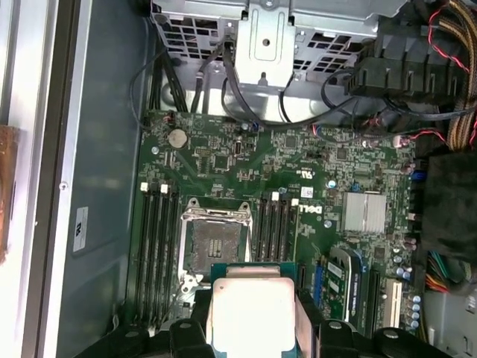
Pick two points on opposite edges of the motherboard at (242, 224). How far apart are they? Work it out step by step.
Physical size ≈ 30.2 cm
Opposite edges: (133, 217), (407, 237)
Size in pixels = sqrt((407 - 133)^2 + (237 - 217)^2) = 275 px
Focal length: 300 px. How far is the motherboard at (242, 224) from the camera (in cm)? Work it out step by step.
Distance from the camera = focal length * physical size / size in pixels = 300 * 30.2 / 275 = 32.9 cm
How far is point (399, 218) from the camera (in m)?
0.329
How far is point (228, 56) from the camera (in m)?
0.255
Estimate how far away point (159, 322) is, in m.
0.310
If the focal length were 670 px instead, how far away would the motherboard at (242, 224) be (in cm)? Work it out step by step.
Distance from the camera = focal length * physical size / size in pixels = 670 * 30.2 / 275 = 73.6 cm
